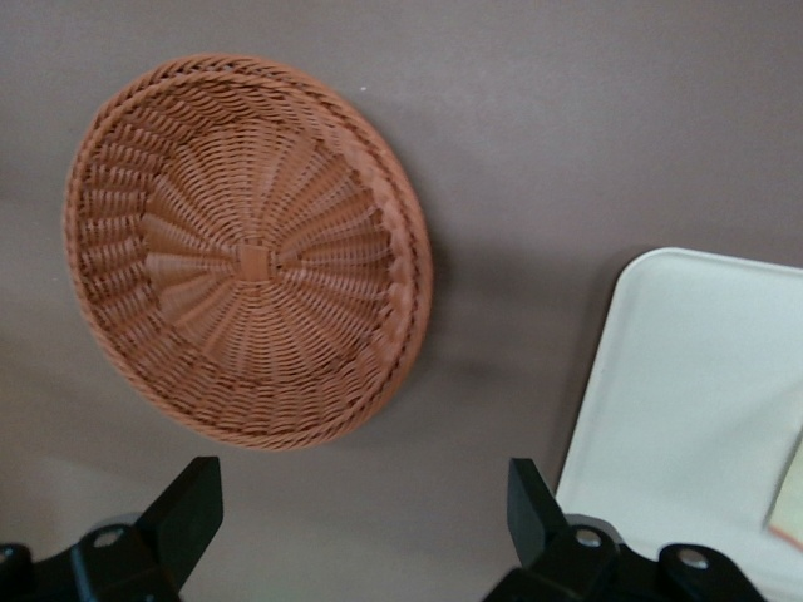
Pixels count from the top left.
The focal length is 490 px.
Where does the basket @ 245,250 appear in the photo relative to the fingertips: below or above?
Above.
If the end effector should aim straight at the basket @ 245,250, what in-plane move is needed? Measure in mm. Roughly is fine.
116 to the left / 59 up
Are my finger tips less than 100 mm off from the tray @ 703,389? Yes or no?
No.
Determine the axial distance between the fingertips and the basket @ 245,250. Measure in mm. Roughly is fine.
246
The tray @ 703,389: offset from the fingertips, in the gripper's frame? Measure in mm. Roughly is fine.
238 to the right / 43 down / 196 forward
